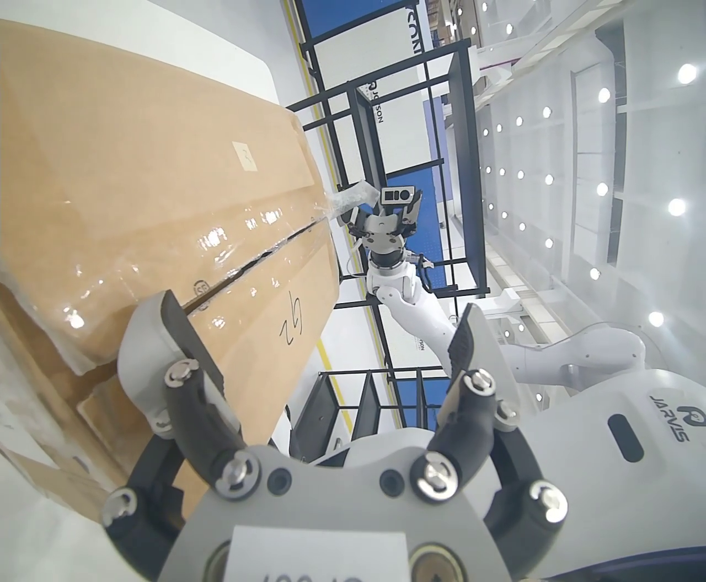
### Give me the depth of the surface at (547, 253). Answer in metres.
4.63

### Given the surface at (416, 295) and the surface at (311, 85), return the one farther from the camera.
surface at (311, 85)

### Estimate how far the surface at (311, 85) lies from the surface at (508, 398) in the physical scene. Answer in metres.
3.22

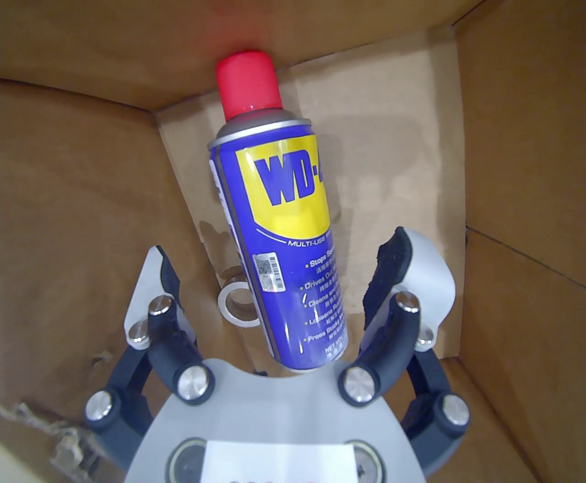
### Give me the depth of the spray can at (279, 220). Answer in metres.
0.12

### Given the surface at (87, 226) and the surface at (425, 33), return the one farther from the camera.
surface at (425, 33)

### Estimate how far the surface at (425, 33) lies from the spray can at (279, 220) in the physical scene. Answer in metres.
0.15

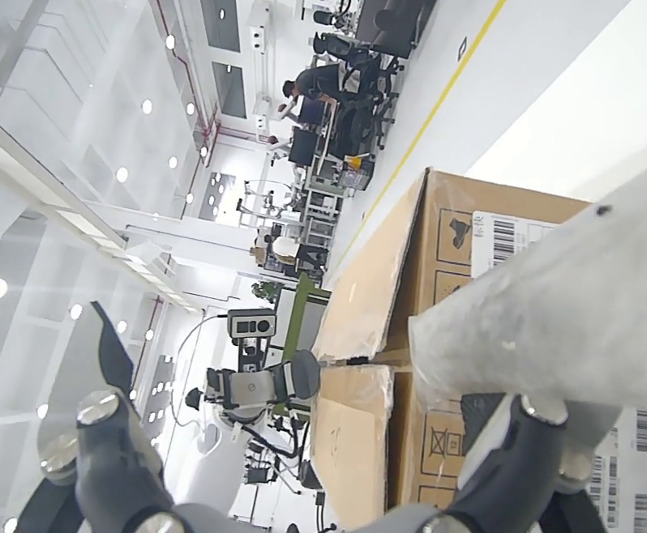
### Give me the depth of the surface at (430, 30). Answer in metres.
3.50

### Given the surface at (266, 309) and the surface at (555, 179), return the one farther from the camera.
surface at (266, 309)

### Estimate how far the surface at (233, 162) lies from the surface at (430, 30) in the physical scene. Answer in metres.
3.73

